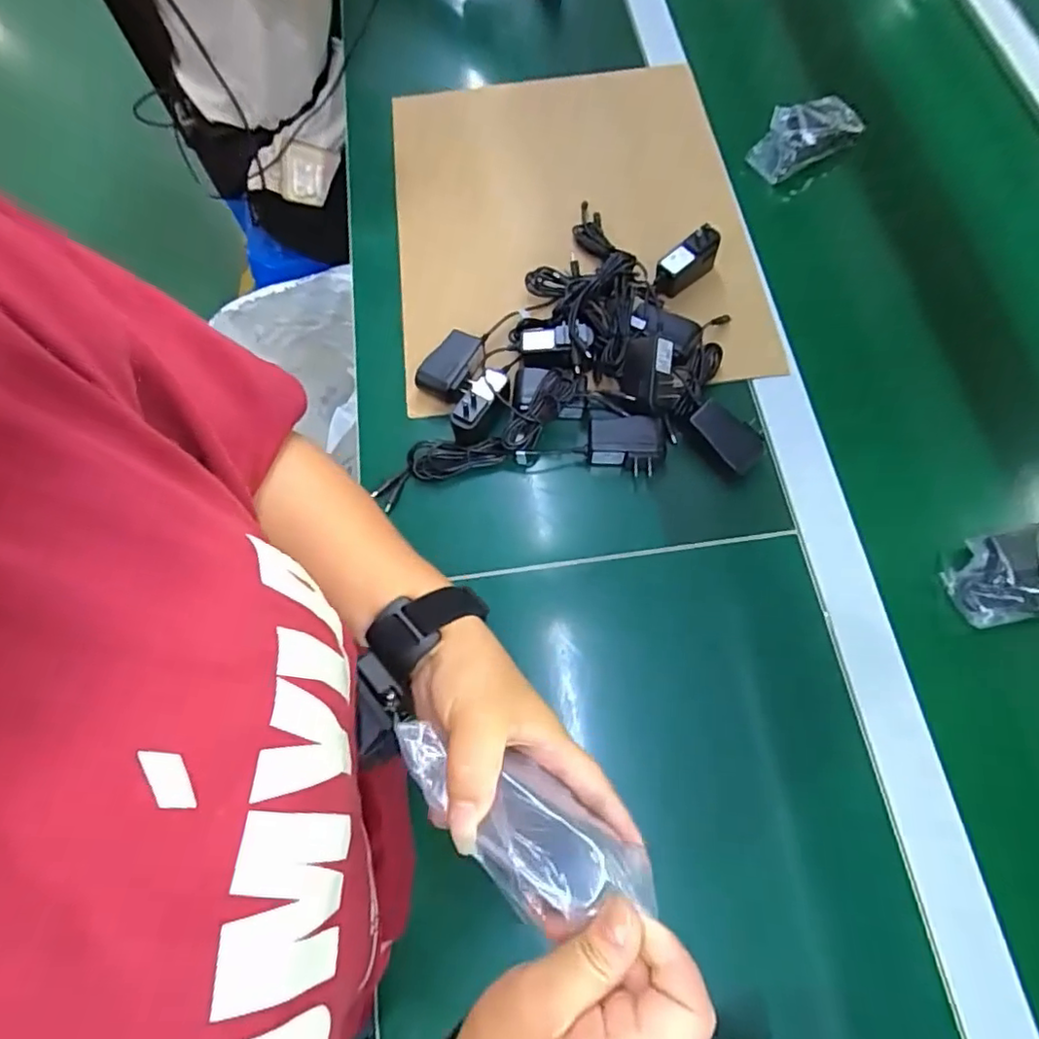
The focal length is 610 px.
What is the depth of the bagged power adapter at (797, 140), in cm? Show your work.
Endpoints: (746, 163), (849, 105)
Real size ≈ 13.8 cm
Size in the image = √((849 − 746)² + (163 − 105)²) = 118 px
Depth = focal length × real size ÷ size in the image = 610 × 13.8 ÷ 118 = 71.3 cm
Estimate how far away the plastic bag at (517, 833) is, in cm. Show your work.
Endpoints: (413, 720), (651, 916)
Real size ≈ 13.2 cm
Size in the image = √((651 − 413)² + (916 − 720)²) = 308 px
Depth = focal length × real size ÷ size in the image = 610 × 13.2 ÷ 308 = 26.1 cm
